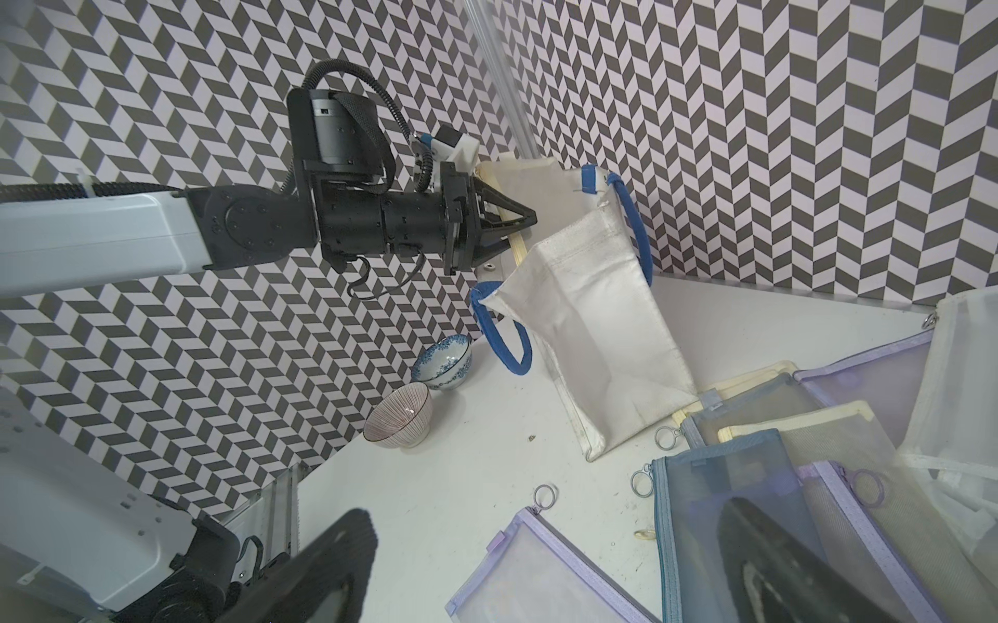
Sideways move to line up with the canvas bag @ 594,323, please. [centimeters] 6.8 cm right
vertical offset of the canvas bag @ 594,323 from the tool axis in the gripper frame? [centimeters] 6.7 cm down
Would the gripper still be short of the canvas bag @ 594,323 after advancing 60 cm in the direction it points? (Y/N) N
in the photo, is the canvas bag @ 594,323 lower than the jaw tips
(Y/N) N
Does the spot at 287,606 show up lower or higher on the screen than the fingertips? lower
